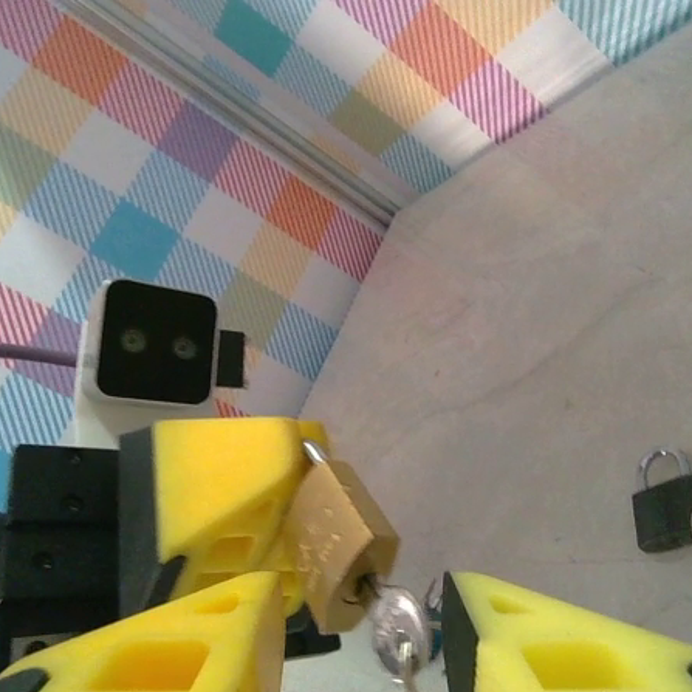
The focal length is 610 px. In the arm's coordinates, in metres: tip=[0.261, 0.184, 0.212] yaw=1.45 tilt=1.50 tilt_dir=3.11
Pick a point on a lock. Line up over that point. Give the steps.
Lock: pixel (666, 519)
Going straight down, the gripper lands at: (425, 633)
Error right in the picture ≈ -0.012 m (as if seen from straight overhead; perspective puts the point's pixel right of the landing spot)
Error up in the picture ≈ 0.134 m
Picture right, in the arm's axes = (cos(yaw), sin(yaw)) = (cos(1.45), sin(1.45)) = (0.121, 0.993)
Picture up, in the arm's axes = (-sin(yaw), cos(yaw)) = (-0.993, 0.121)
Move = error right × picture right + error up × picture up = -0.012 × (0.121, 0.993) + 0.134 × (-0.993, 0.121) = (-0.135, 0.004) m
Goal = tip + move = (0.261, 0.184) + (-0.135, 0.004) = (0.126, 0.188) m
Length of the move = √((-0.135)² + 0.004²) = 0.135 m
Lined up before moving (within 0.02 m)? 0.135 ≥ 0.02, so no
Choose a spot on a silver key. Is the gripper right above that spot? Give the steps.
Silver key: pixel (398, 626)
Going straight down, the gripper lands at: (425, 633)
Error right in the picture ≈ -0.006 m
Error up in the picture ≈ 0.005 m
Picture right, in the arm's axes = (cos(yaw), sin(yaw)) = (cos(1.45), sin(1.45)) = (0.121, 0.993)
Picture up, in the arm's axes = (-sin(yaw), cos(yaw)) = (-0.993, 0.121)
Move = error right × picture right + error up × picture up = -0.006 × (0.121, 0.993) + 0.005 × (-0.993, 0.121) = (-0.006, -0.005) m
Goal = tip + move = (0.261, 0.184) + (-0.006, -0.005) = (0.255, 0.179) m
Length of the move = √((-0.006)² + (-0.005)²) = 0.008 m
Lined up (within 0.02 m)? 0.008 < 0.02, so yes
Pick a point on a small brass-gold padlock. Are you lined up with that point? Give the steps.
Small brass-gold padlock: pixel (336, 534)
Going straight down, the gripper lands at: (425, 633)
Error right in the picture ≈ -0.007 m
Error up in the picture ≈ 0.020 m
Picture right, in the arm's axes = (cos(yaw), sin(yaw)) = (cos(1.45), sin(1.45)) = (0.121, 0.993)
Picture up, in the arm's axes = (-sin(yaw), cos(yaw)) = (-0.993, 0.121)
Move = error right × picture right + error up × picture up = -0.007 × (0.121, 0.993) + 0.020 × (-0.993, 0.121) = (-0.021, -0.005) m
Goal = tip + move = (0.261, 0.184) + (-0.021, -0.005) = (0.240, 0.179) m
Length of the move = √((-0.021)² + (-0.005)²) = 0.022 m
Lined up (within 0.02 m)? 0.022 ≥ 0.02, so no
